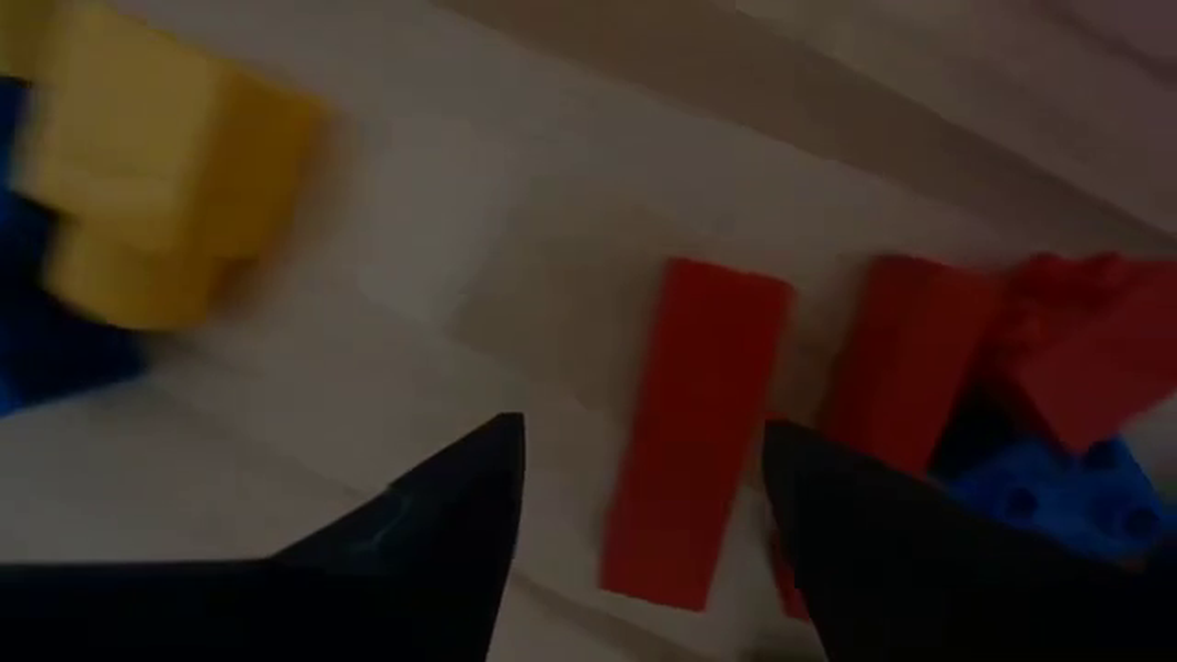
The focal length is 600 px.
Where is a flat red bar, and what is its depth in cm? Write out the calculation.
Position in the image: (696, 427)
Edges: (651, 602), (731, 270)
Size in the image = √((731 - 651)² + (602 - 270)²) = 342 px
Physical size ≈ 7.4 cm
Depth = focal length × physical size / size in the image = 600 × 7.4 / 342 = 13.0 cm
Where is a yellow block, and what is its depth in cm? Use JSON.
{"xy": [157, 175], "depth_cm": 10.8}
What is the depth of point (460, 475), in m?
0.079
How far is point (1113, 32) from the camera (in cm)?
12.2
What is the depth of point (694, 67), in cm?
12.8
